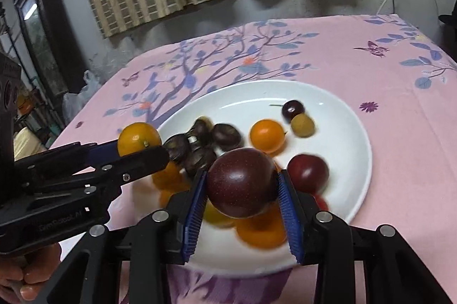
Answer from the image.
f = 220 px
To have a horizontal scan of the image reach the small yellow-brown round fruit at pixel (301, 124) only after the dark wrinkled fruit at pixel (227, 137), should it begin at the left or right edge?
Answer: Left.
If something is placed just right of the dark wrinkled fruit at pixel (227, 137) in the picture, is it on the side of the dark wrinkled fruit at pixel (227, 137) that faces the small yellow-brown round fruit at pixel (301, 124)?
Answer: Yes.
